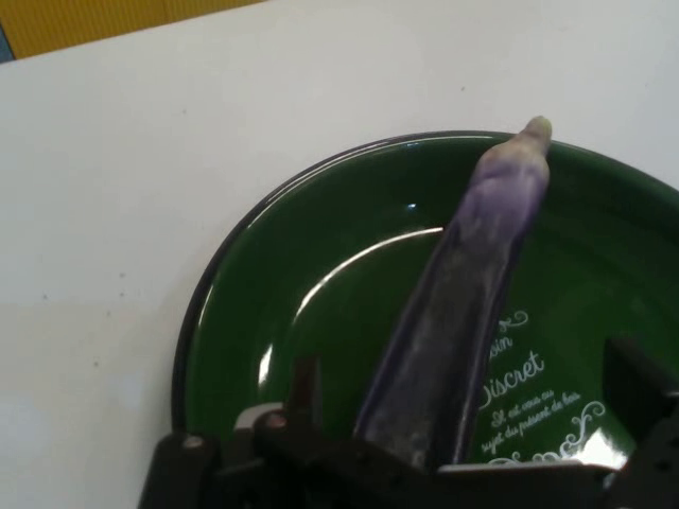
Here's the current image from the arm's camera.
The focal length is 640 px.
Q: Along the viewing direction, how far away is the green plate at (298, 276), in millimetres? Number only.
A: 260
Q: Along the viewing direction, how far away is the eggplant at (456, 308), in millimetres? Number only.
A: 219
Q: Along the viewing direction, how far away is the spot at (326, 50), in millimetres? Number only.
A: 376
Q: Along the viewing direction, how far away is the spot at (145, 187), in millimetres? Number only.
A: 301
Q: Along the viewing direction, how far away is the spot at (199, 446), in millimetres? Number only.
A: 119
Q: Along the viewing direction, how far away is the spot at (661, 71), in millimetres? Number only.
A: 375
